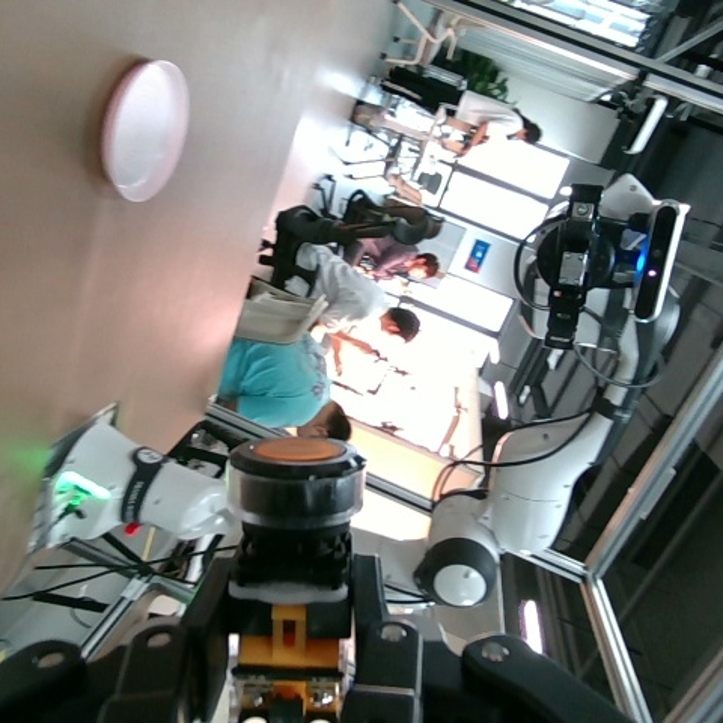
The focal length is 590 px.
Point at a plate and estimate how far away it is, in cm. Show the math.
Pixel: (148, 113)
Endpoints: (133, 201), (156, 61)
Span in the image = √((156 − 133)² + (201 − 61)²) = 142 px
Actual span ≈ 17.3 cm
Distance = focal length × actual span / span in the image = 590 × 17.3 / 142 = 71.9 cm
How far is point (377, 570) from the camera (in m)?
0.152
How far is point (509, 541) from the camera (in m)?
0.904
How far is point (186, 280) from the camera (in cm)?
108.7
